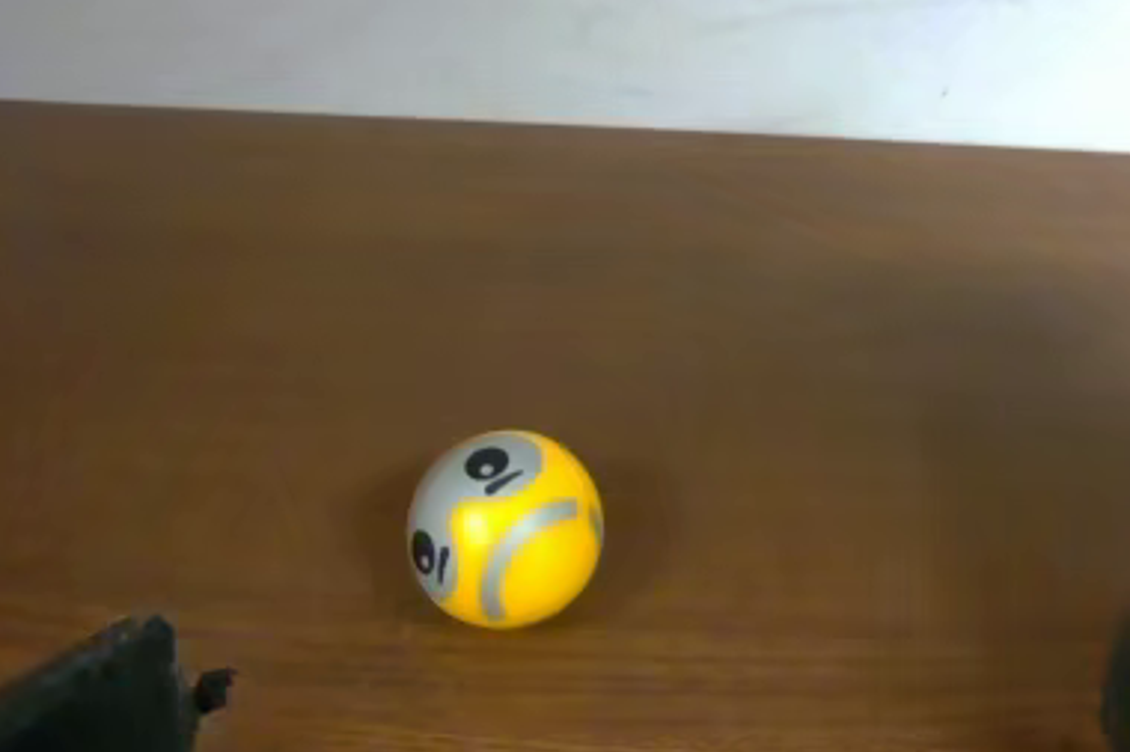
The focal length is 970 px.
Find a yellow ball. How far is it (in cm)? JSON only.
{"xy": [507, 509], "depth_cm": 27.4}
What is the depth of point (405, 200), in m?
0.53
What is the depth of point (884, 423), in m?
0.39
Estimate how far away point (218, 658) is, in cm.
28.6
